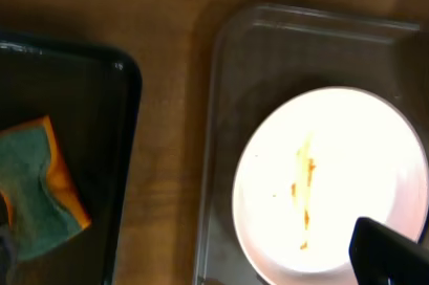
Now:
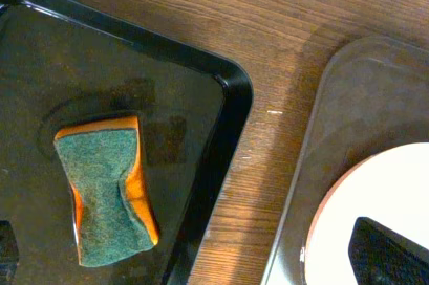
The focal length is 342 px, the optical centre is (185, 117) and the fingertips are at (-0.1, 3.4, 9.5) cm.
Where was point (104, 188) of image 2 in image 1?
[24, 185]
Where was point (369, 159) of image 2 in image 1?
[272, 114]
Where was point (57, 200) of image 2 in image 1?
out of view
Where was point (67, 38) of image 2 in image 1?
out of view
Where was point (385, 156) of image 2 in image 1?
[285, 109]
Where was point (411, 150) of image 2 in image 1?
[309, 99]
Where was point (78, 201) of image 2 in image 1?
[7, 202]
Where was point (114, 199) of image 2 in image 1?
[36, 193]
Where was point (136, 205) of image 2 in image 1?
[61, 195]
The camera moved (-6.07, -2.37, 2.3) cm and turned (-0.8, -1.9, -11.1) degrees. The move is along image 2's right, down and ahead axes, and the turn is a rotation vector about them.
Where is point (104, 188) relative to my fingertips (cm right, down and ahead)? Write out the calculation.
In image 1: (24, 185)
Lens distortion: small
Without the rotation = (24, 185) rotated by (0.8, 1.9, 11.1) degrees = (29, 148)
Parallax in x = 29 - 104 = -75 px
Pixels from centre = 29 - 185 = -156 px
Depth = (focal length * move right - pixels from centre * move ahead) / parallax = (342 * (-6.07) - (-156) * 2.3) / (-75) = (-2075.94 - (-358.8)) / (-75) = -1717.14 / (-75) = 22.9 cm
Right of the camera = (x - centre x) * depth / focal length = (104 - 185) * 22.9 / 342 = -5.4 cm
Down from the camera = (y - centre y) * depth / focal length = (188 - 117) * 22.9 / 342 = 4.8 cm
Offset = (right, down, depth) - fingertips = (-5.4, 4.8, 22.9) - (-0.1, 3.4, 9.5) = (-5.3, 1.4, 13.4) cm
Between the fingers? no
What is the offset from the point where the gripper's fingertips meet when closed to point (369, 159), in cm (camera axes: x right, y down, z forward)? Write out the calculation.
In image 1: (272, 114)
Lens distortion: small
Without the rotation = (272, 114) rotated by (0.8, 1.9, 11.1) degrees = (284, 127)
Parallax in x = 284 - 369 = -85 px
Pixels from centre = 284 - 185 = 99 px
Depth = (focal length * move right - pixels from centre * move ahead) / parallax = (342 * (-6.07) - 99 * 2.3) / (-85) = (-2075.94 - 227.7) / (-85) = -2303.64 / (-85) = 27.1 cm
Right of the camera ~ 14.7 cm
Down from the camera ~ 3.4 cm
Offset = (right, down, depth) - fingertips = (14.7, 3.4, 27.1) - (-0.1, 3.4, 9.5) = (14.8, 0.0, 17.6) cm
Between the fingers? no
